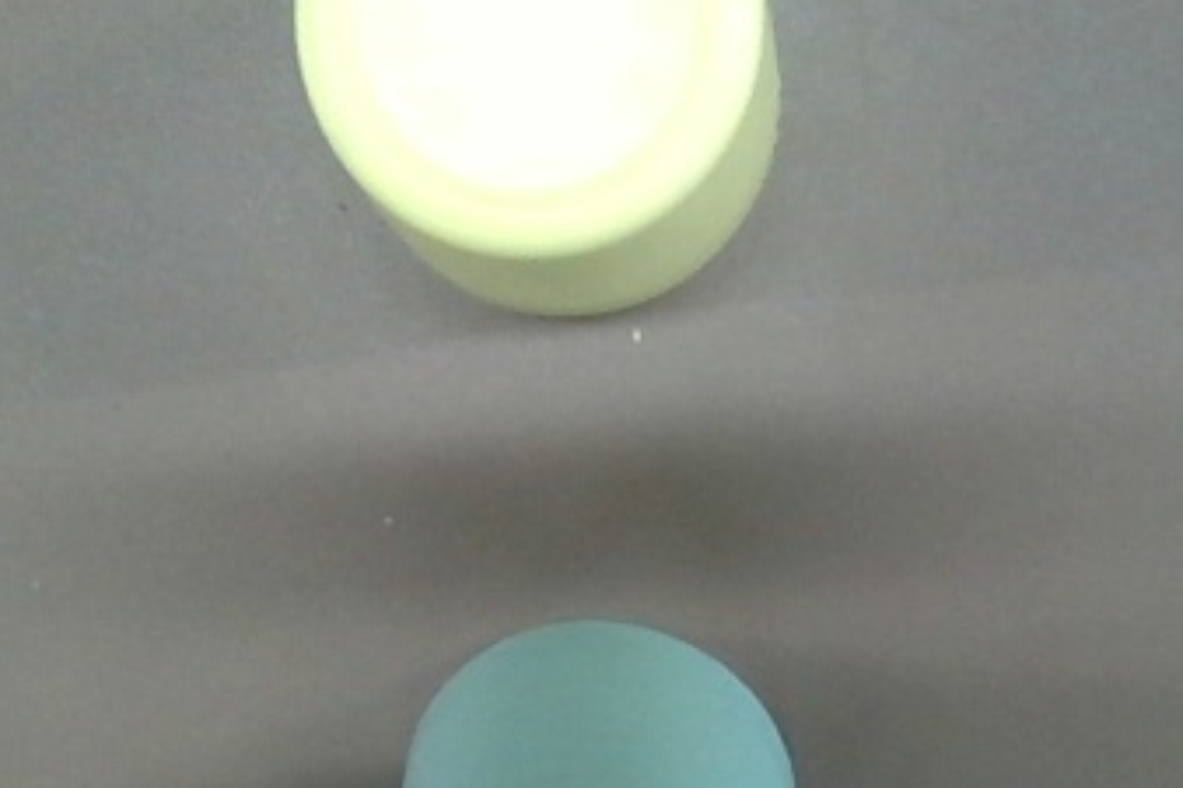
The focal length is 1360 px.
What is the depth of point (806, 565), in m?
0.253
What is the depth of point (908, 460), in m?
0.250
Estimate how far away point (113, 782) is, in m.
0.264
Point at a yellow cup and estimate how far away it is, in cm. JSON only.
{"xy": [533, 12], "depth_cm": 15.9}
